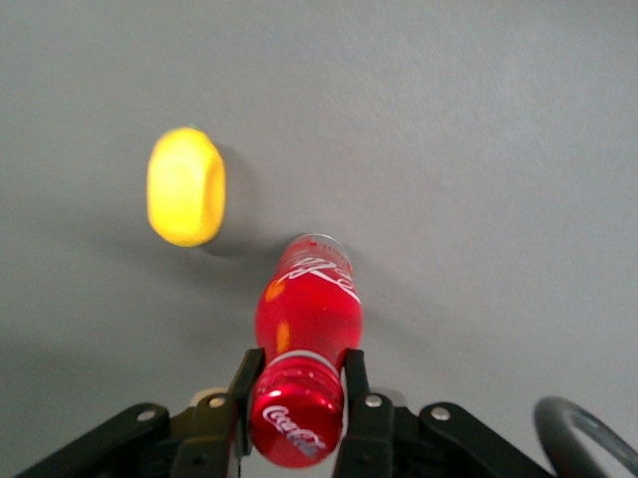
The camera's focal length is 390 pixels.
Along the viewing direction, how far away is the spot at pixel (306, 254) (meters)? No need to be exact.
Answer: I'd say 0.21 meters.
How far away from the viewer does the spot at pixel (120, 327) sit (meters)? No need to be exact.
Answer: It's roughly 0.31 meters from the lens.
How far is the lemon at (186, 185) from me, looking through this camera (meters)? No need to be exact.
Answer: That's 0.24 meters.
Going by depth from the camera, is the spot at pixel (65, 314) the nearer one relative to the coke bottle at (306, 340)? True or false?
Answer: false
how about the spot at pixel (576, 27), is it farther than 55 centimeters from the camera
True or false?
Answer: false
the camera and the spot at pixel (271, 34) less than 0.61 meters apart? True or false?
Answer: true
